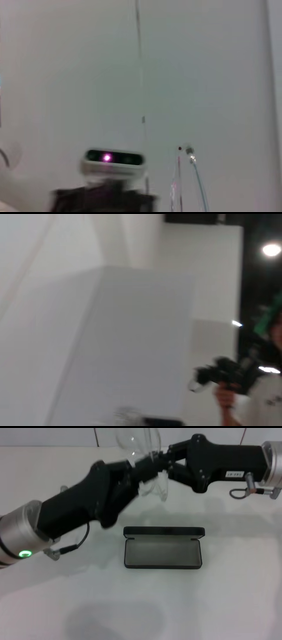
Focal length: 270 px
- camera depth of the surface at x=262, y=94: 74.7 cm
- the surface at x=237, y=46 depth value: 74.2 cm
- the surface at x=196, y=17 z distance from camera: 73.3 cm
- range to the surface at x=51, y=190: 74.8 cm
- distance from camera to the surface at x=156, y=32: 74.1 cm
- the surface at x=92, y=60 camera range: 75.5 cm
